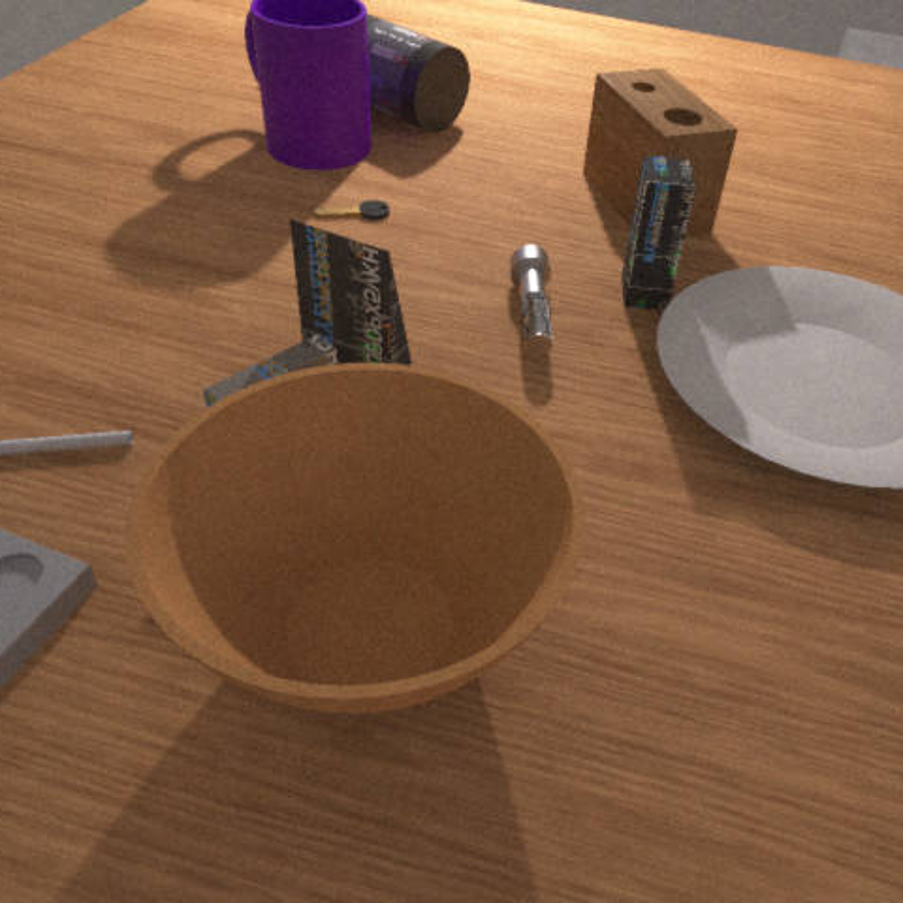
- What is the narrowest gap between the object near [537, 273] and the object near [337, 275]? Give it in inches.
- 2.4 inches.
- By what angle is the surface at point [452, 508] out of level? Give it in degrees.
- 57°.
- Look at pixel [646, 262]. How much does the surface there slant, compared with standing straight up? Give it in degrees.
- 0°.
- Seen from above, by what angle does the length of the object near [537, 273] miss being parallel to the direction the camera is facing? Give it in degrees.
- 1°.
